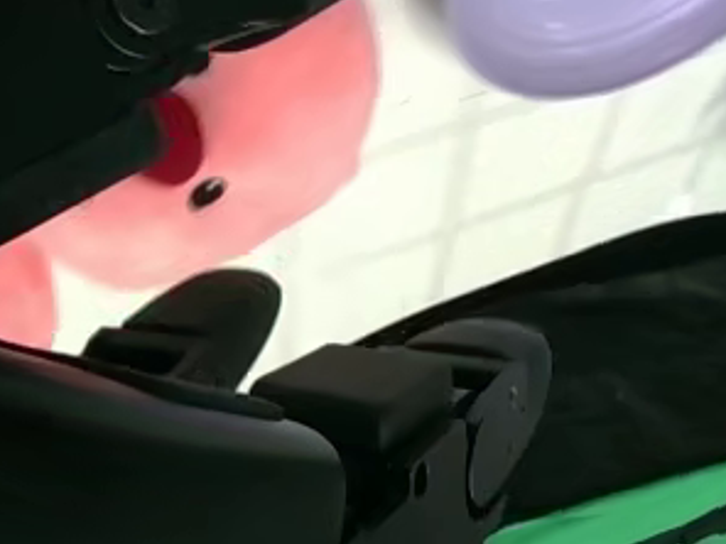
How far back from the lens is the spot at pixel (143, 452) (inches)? 2.8 inches
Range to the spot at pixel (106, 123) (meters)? 0.087 meters
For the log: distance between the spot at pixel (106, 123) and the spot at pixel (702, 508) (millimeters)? 1104 millimeters
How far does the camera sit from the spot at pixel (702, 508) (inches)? 42.5 inches
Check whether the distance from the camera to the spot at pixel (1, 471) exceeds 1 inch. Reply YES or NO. YES
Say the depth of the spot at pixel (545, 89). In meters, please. 0.412 meters
